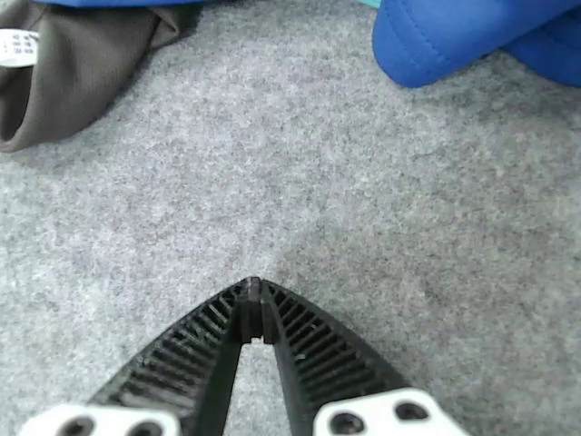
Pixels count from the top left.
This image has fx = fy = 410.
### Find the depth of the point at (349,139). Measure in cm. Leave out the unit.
14

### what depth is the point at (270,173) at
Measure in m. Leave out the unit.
0.14

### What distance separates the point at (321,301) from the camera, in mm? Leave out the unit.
133

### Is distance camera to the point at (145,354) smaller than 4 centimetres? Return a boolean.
False

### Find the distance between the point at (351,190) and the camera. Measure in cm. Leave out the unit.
13

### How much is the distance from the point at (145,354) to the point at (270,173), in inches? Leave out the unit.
3

